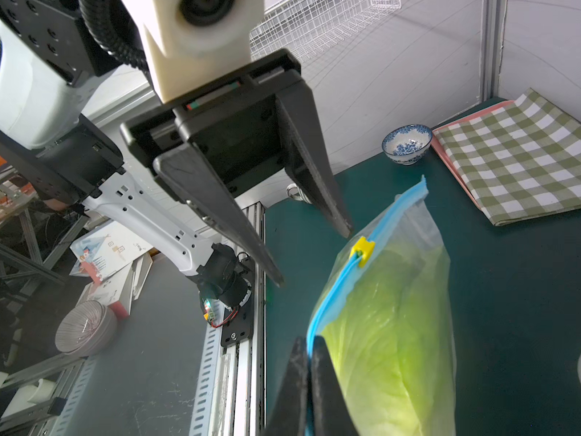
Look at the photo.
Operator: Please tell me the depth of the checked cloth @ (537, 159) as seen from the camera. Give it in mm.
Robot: 464 millimetres
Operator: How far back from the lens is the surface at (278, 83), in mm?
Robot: 131 millimetres
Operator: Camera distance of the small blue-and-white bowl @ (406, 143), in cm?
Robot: 64.2 centimetres
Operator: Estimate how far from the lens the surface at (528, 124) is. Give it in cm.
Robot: 52.6 centimetres
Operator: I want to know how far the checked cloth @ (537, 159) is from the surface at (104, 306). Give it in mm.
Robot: 1076 millimetres
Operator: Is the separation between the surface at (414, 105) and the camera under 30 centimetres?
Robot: No
